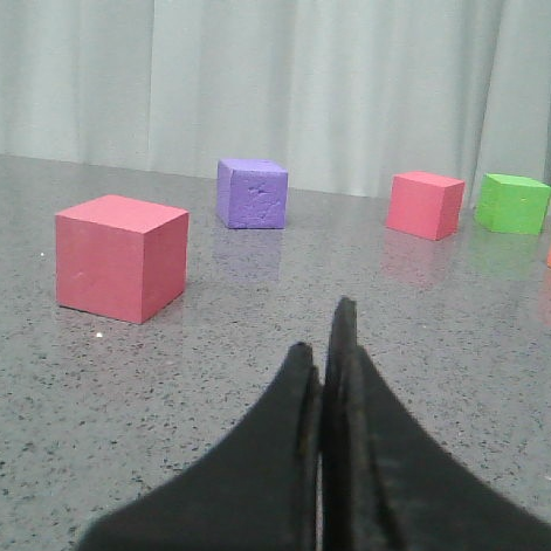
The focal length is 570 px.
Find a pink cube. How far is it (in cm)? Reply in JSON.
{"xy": [119, 245], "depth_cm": 34.6}
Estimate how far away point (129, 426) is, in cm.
26.6
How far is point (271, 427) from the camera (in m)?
0.084
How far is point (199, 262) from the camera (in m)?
0.474
